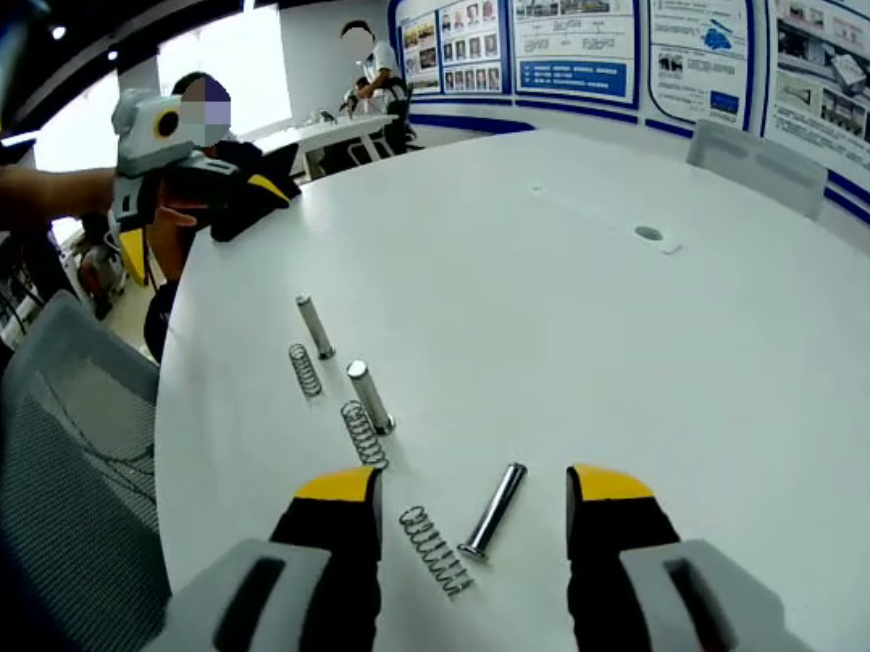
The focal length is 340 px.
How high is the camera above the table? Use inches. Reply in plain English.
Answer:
The camera is at 7.2in.
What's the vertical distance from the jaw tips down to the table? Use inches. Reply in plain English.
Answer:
I'd estimate 2.3in.
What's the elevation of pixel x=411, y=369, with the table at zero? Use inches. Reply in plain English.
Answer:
Its height is 0.0in.
